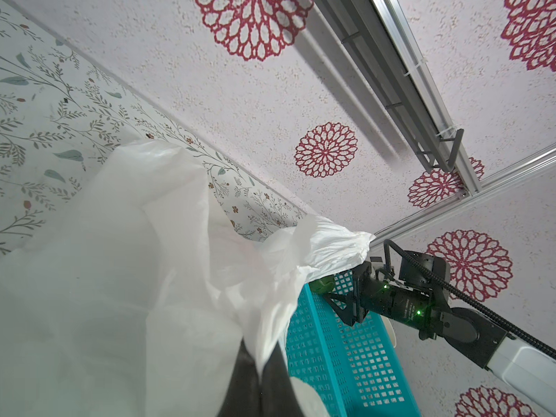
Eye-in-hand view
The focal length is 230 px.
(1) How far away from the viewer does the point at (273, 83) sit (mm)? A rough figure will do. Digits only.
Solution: 513
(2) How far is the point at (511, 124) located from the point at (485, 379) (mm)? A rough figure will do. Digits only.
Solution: 609
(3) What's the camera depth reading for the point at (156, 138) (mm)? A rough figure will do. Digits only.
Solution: 432
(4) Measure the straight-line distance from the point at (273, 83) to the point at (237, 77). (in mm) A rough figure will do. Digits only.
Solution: 79
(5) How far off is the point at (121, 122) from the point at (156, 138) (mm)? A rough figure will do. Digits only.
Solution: 60
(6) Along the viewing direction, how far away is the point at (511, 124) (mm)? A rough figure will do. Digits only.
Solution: 632
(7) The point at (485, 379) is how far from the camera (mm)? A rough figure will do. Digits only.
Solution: 631
